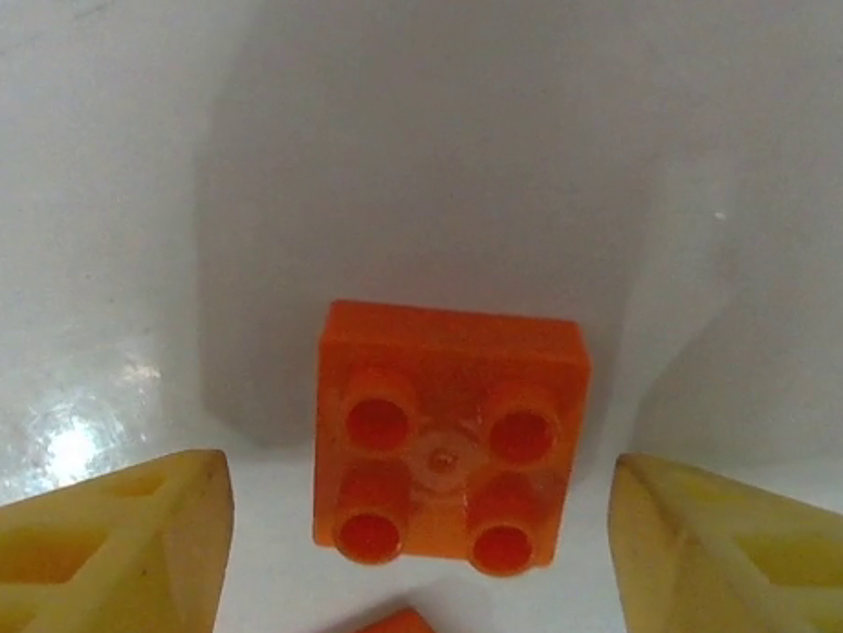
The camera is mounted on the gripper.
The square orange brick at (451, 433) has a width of 3.1 centimetres.
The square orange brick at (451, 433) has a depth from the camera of 8.5 centimetres.
